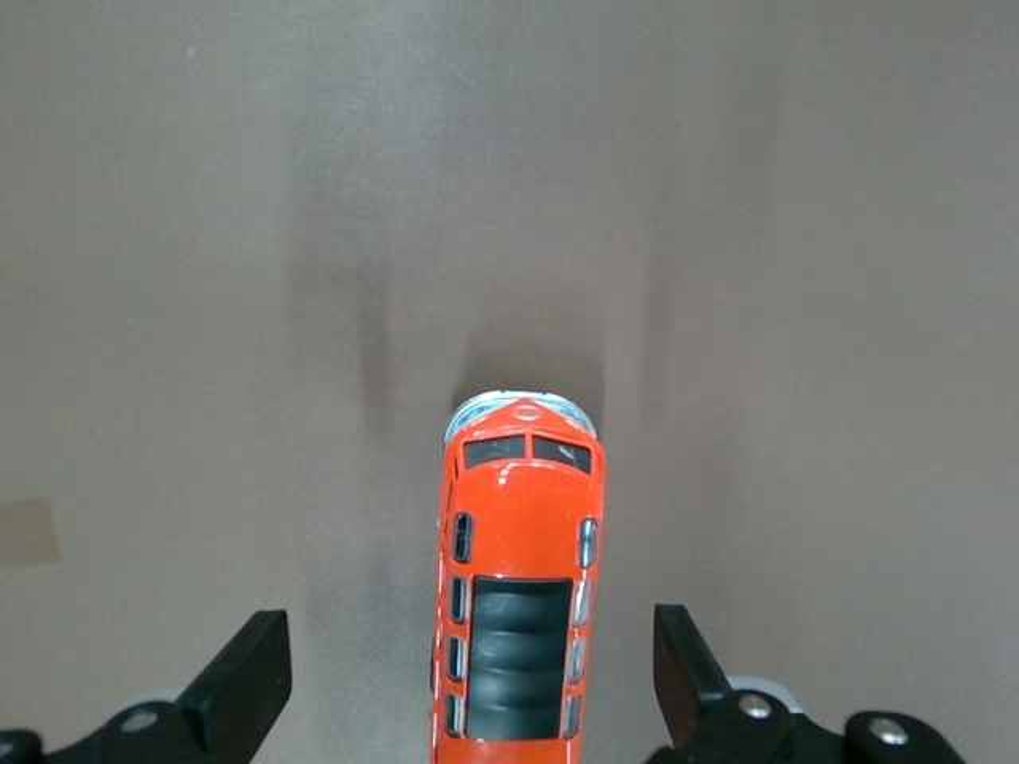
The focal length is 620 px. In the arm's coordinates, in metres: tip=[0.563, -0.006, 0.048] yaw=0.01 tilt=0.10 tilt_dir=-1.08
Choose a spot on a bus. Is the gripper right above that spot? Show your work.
Bus: pixel (518, 581)
Going straight down, the gripper lands at: (475, 622)
Gap right in the image ≈ 0.011 m
Gap up in the image ≈ 0.012 m
Image right, in the arm's axes = (cos(yaw), sin(yaw)) = (cos(0.01), sin(0.01)) = (1.000, 0.010)
Image up, in the arm's axes = (-sin(yaw), cos(yaw)) = (-0.010, 1.000)
Move = gap right · image right + gap up · image up = 0.011 · (1.000, 0.010) + 0.012 · (-0.010, 1.000) = (0.011, 0.012) m
Target = tip + move = (0.563, -0.006) + (0.011, 0.012) = (0.574, 0.006) m
Distance to move = √(0.011² + 0.012²) = 0.016 m
Lined up (within 0.02 m)? 0.016 < 0.02, so yes
